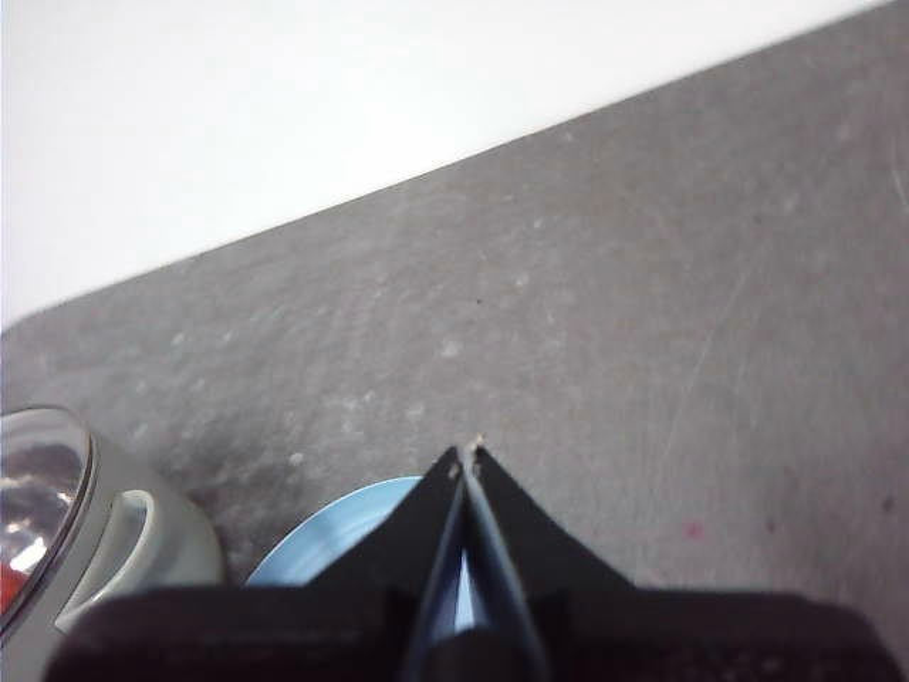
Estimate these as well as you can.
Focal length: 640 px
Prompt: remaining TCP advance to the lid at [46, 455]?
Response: 24.0cm.

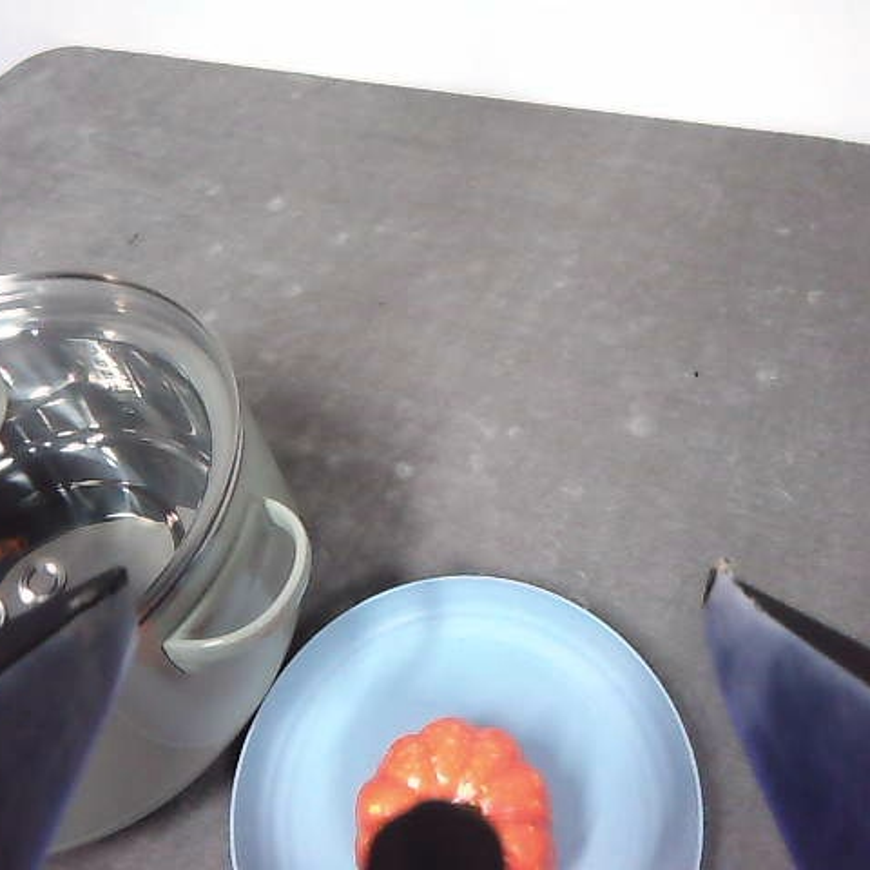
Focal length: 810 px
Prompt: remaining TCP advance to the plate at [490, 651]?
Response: 22.7cm.

